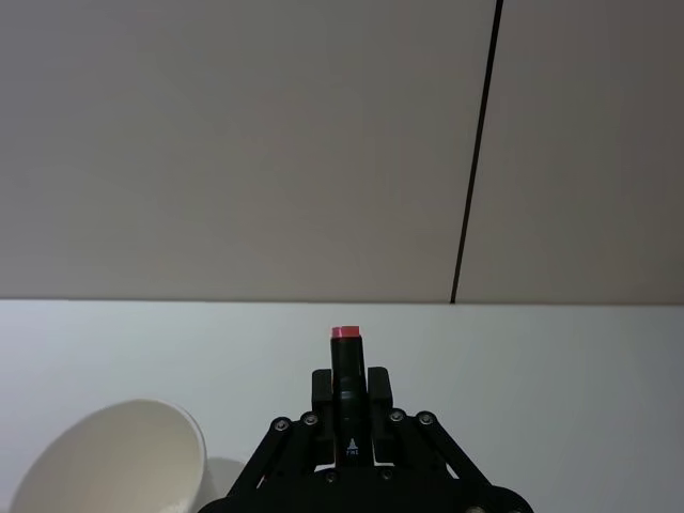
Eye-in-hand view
point (428, 440) distance from lens ... 5.5 inches.
far object point (499, 323) vs point (155, 122) ... Point (499, 323).
point (144, 447) or point (607, 271) nearer camera ... Point (144, 447).
point (552, 119) depth from viewpoint ... 11.5 inches.
estimated depth of point (537, 422) ... 13.0 inches.
